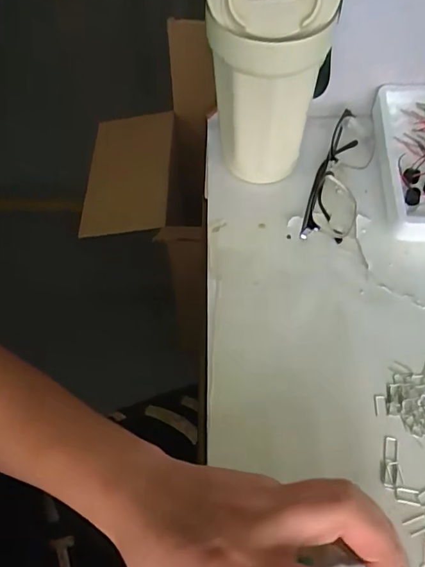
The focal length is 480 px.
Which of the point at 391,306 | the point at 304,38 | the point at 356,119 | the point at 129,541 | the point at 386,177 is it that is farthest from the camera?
the point at 356,119

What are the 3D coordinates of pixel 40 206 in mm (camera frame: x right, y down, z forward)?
(-485, -209, 1414)

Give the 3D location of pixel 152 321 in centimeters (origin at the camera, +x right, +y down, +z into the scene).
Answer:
(-19.8, 13.3, 161.6)

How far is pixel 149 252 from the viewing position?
4.742 ft

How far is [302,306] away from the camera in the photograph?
378mm

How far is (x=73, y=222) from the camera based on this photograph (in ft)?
4.642

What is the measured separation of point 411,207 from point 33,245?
130.8 cm

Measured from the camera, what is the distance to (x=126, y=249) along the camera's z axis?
1.435 metres

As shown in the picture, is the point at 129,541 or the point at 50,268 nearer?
the point at 129,541

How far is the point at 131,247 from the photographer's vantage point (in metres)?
1.450

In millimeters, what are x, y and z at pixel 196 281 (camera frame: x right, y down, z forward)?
(-48, -1, 1509)

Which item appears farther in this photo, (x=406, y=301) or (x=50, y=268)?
(x=50, y=268)

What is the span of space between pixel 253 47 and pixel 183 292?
1.230m

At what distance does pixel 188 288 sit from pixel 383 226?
1.151 metres

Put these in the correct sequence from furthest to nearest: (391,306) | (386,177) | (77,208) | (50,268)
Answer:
(50,268)
(77,208)
(386,177)
(391,306)

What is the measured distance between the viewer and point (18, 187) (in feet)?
4.598

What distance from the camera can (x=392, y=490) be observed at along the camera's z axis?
0.293 metres

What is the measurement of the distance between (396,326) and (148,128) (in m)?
0.755

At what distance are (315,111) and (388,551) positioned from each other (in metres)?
0.383

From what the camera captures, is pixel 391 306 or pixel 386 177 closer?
pixel 391 306

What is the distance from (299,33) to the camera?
336 millimetres

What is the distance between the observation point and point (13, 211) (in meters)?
1.441

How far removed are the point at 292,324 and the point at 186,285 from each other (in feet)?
3.807
